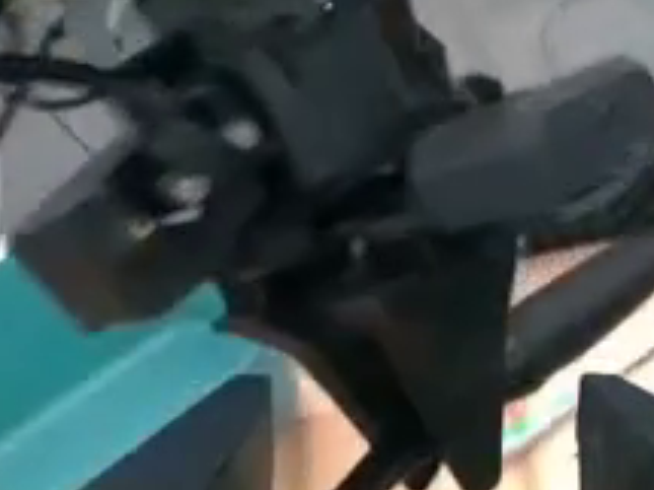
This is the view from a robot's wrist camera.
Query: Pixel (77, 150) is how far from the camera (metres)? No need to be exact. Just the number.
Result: 3.07
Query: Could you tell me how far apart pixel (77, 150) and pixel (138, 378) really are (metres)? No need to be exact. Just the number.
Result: 2.48
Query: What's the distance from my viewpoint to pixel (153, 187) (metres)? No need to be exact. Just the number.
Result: 0.21
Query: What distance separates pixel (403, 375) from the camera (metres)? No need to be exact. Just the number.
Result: 0.26
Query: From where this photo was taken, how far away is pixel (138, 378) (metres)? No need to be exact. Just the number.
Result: 0.71
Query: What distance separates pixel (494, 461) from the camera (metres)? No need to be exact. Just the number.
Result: 0.27
